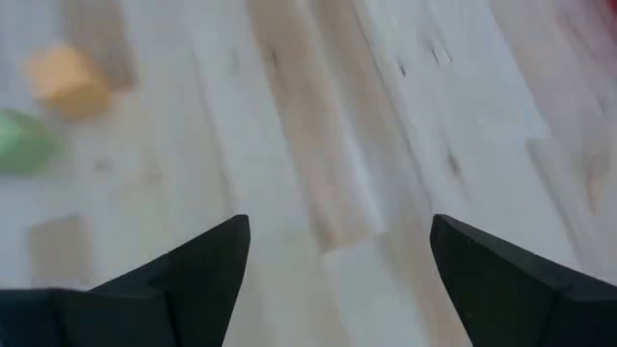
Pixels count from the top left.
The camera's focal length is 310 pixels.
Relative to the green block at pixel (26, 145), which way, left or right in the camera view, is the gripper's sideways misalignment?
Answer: right
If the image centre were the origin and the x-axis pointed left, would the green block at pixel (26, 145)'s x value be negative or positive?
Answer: positive
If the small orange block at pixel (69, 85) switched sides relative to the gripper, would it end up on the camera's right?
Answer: yes
